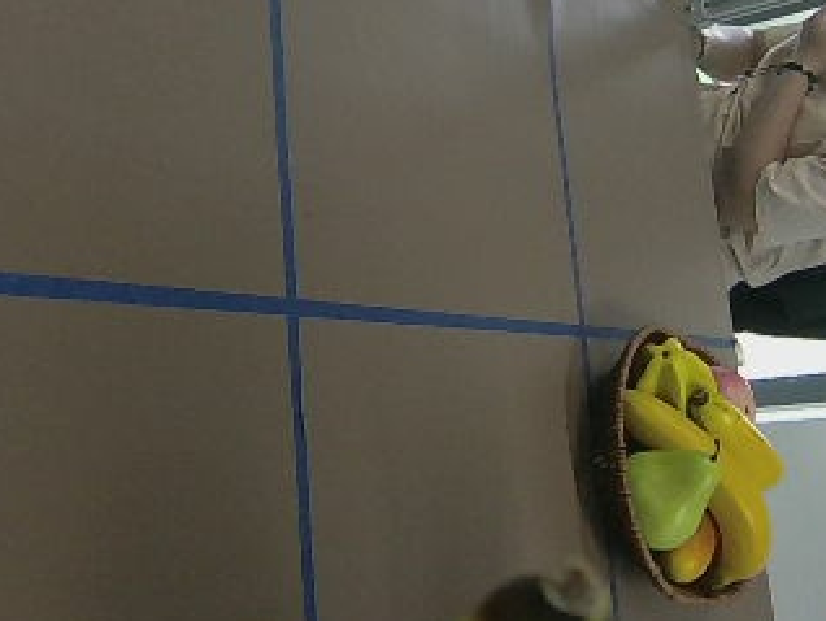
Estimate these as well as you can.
Query: Is the green pear narrow enough to fit between fingers that open to 9cm? (yes/no)
Result: Yes.
Query: For the green pear seen at <668, 481> to reach the location of the wicker basket seen at <606, 398>, what distances along the camera's left/right, up/down and forward/back are needed?
Result: Left by 3.6cm, up by 5.3cm and forward by 6.5cm.
